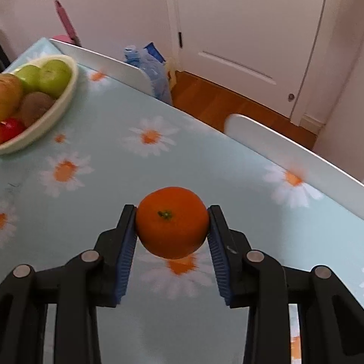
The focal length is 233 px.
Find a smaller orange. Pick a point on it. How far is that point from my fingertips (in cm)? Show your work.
Where the fingertips would meet: pixel (172, 218), depth ≈ 12.9 cm
Smaller orange: pixel (172, 221), depth ≈ 9.7 cm
Ahead = object depth − fingertip depth = 9.7 − 12.9 = -3.2 cm
Right of the fingertips ≈ 0.0 cm
Down from the fingertips ≈ -0.7 cm
Distance = √(ahead² + right² + down²) = √((-3.2)² + 0.0² + (-0.7)²) = 3.3 cm
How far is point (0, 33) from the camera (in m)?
0.57
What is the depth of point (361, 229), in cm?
15.6
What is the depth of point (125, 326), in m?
0.14
